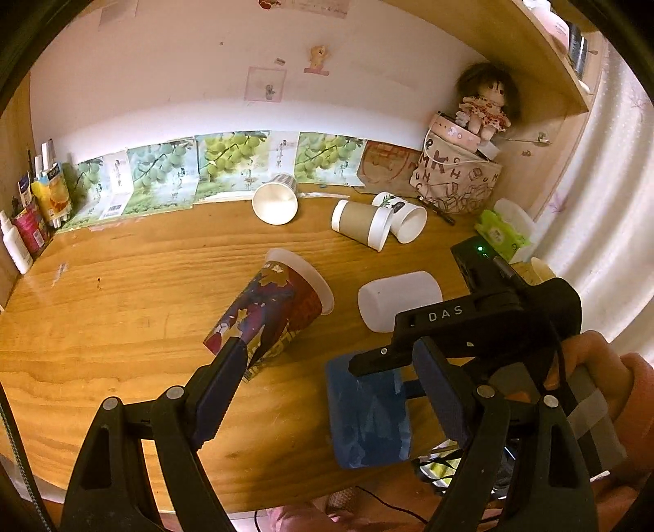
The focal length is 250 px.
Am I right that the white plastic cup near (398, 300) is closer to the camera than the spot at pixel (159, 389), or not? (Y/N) N
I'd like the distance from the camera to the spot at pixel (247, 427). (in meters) Roughly 0.191 meters
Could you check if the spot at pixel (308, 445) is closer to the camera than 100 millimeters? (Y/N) N
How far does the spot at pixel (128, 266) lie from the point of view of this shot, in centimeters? Roughly 27.7 centimeters
